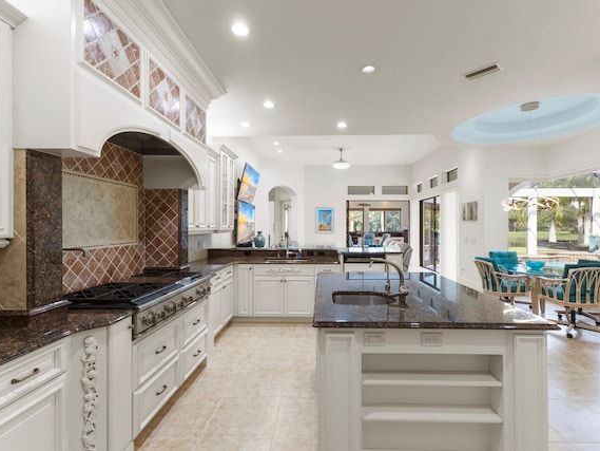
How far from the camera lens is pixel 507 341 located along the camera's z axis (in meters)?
1.50

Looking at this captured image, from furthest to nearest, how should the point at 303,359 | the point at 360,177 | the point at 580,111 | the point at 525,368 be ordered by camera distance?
the point at 360,177 → the point at 580,111 → the point at 303,359 → the point at 525,368

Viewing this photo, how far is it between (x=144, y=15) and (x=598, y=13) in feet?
9.74

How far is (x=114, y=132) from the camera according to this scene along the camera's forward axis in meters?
1.78

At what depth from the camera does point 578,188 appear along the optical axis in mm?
5446

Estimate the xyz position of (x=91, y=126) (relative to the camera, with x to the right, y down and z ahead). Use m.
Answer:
(-1.05, -0.50, 1.60)

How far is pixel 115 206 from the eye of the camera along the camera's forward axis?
258 cm

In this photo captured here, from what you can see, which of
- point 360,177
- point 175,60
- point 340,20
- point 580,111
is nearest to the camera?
point 340,20

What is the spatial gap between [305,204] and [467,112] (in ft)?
19.6

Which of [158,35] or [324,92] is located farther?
[324,92]

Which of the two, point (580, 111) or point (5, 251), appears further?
point (580, 111)

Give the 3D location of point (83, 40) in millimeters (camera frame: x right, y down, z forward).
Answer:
(-1062, -911, 1575)

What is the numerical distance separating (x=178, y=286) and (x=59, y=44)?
1.56 m

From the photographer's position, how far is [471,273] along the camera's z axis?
616 centimetres

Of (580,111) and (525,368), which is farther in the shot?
(580,111)

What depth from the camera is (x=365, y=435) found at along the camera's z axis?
164cm

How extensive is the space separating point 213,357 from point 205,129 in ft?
7.70

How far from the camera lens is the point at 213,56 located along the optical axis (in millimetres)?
2606

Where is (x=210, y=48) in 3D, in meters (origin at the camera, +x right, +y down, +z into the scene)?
(-0.71, -1.41, 2.49)

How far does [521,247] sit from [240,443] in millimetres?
6678

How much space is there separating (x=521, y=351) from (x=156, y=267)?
291 cm

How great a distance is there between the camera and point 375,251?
14.9ft

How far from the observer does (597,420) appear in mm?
2073
